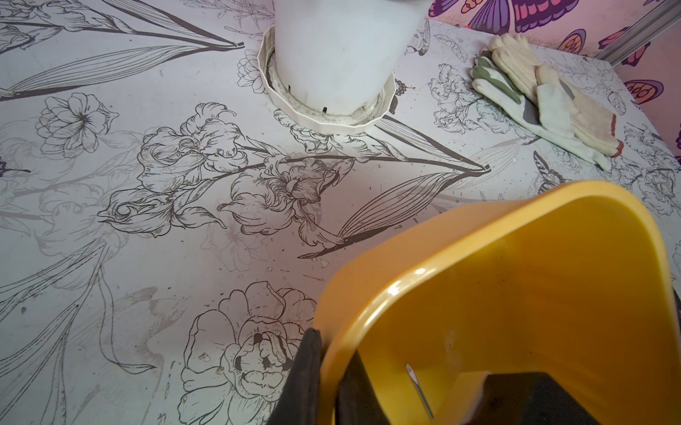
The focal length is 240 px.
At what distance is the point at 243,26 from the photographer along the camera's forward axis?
0.302 metres

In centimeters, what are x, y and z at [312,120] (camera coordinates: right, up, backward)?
(-2.1, 8.9, -25.8)

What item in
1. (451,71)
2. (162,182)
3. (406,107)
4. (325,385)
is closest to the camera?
(325,385)

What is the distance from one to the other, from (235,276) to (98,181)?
136 millimetres

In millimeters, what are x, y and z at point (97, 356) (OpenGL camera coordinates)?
(-156, -92, -158)

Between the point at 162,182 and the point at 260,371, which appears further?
the point at 162,182

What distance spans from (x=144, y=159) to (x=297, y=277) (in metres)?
0.168

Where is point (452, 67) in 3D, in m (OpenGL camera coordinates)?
(0.193, 0.211, -0.381)

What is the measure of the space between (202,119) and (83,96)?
0.103 m

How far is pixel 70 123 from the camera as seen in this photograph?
0.209 m

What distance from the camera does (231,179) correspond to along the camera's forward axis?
0.224m

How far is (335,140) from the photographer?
10.64 inches

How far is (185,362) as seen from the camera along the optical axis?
0.550 feet

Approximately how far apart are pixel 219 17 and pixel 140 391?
36.6cm

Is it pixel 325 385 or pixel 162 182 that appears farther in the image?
pixel 162 182

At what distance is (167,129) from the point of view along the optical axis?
0.749 ft

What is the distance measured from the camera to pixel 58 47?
233 millimetres

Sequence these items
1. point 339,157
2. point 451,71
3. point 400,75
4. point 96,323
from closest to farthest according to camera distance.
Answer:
point 96,323 < point 339,157 < point 400,75 < point 451,71

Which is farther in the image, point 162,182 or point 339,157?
point 339,157

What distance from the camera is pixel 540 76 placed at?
0.388 m

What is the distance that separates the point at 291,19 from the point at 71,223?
0.762 feet

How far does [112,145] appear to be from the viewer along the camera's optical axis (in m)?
0.211

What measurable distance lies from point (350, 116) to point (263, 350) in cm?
23.7
